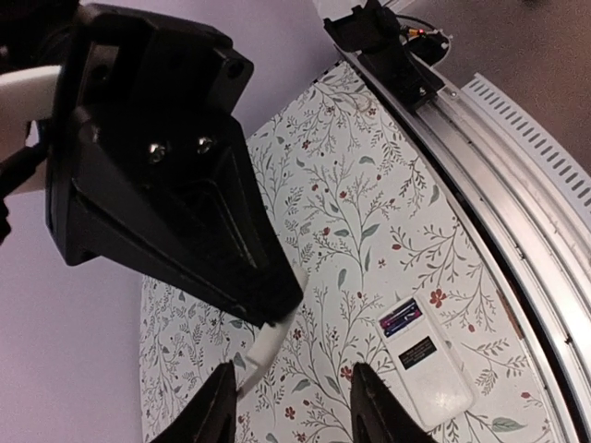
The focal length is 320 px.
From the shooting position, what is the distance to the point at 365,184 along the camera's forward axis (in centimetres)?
41.6

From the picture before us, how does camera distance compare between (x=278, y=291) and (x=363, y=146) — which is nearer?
(x=278, y=291)

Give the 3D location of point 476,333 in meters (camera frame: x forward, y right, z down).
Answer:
(0.253, 0.175, 0.111)

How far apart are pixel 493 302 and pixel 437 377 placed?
0.09 metres

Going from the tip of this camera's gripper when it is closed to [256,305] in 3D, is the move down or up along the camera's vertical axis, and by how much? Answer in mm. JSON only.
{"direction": "up", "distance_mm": 26}

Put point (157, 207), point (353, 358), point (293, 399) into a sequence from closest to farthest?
point (157, 207)
point (353, 358)
point (293, 399)

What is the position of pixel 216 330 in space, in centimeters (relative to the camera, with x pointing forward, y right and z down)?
(49.0, -12.7, 18.8)

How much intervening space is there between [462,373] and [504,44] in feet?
1.42

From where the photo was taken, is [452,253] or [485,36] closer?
[452,253]

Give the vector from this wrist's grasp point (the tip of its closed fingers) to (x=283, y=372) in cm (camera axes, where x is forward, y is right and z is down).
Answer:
(28.3, -1.2, 15.0)

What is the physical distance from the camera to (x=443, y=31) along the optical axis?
1.389 ft

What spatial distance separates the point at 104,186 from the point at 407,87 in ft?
1.44

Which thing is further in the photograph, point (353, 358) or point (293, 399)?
point (293, 399)

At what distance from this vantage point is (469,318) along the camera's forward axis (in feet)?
0.86

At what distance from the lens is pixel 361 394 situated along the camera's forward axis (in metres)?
0.08

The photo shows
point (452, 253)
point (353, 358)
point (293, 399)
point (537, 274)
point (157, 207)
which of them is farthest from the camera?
point (293, 399)

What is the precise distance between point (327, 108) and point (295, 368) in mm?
425

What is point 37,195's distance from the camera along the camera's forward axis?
643 millimetres

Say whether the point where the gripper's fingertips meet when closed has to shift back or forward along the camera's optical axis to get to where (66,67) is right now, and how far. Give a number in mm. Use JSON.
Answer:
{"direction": "back", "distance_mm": 21}

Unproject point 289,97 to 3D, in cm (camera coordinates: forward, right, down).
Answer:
(68.9, -0.8, -27.5)

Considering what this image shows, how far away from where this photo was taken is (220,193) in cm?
11.7

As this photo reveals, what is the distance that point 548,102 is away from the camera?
27.3 cm

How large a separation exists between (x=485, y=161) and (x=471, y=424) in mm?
278

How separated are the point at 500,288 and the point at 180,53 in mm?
321

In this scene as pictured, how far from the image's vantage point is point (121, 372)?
0.58 meters

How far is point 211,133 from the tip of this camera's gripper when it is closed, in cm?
8.8

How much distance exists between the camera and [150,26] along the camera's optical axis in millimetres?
80
